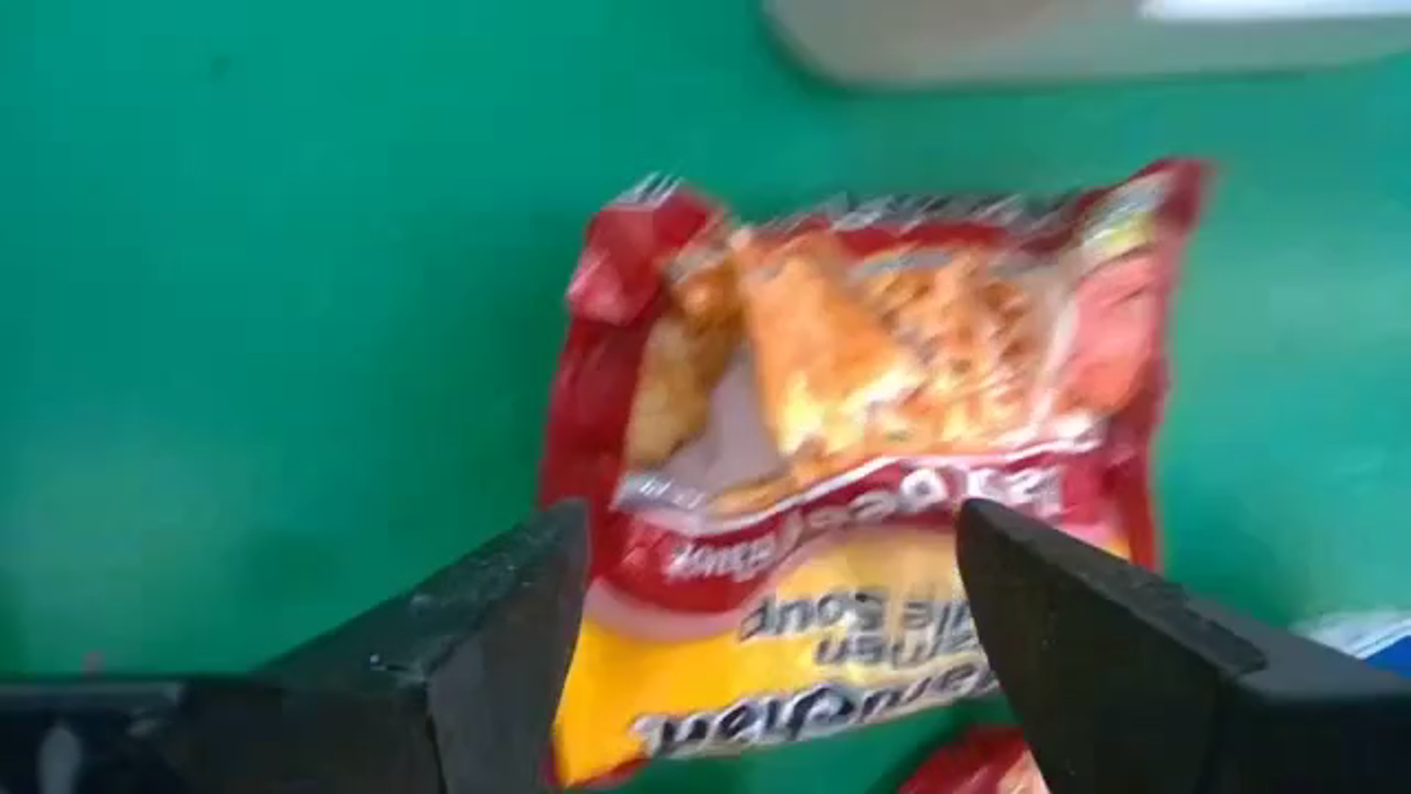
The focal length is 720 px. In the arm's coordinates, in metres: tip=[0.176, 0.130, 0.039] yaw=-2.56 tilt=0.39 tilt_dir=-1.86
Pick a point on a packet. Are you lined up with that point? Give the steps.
Packet: at (849, 365)
Where the gripper would land: (777, 528)
Error right in the picture ≈ 0.011 m
Error up in the picture ≈ 0.025 m
Picture right, in the arm's axes = (cos(yaw), sin(yaw)) = (cos(-2.56), sin(-2.56)) = (-0.836, -0.549)
Picture up, in the arm's axes = (-sin(yaw), cos(yaw)) = (0.549, -0.836)
Move = error right × picture right + error up × picture up = 0.011 × (-0.836, -0.549) + 0.025 × (0.549, -0.836) = (0.005, -0.027) m
New position = tip + move = (0.176, 0.130) + (0.005, -0.027) = (0.181, 0.103) m
Length of the move = √(0.005² + (-0.027)²) = 0.027 m
Lined up (within 0.02 m)? 0.027 ≥ 0.02, so no
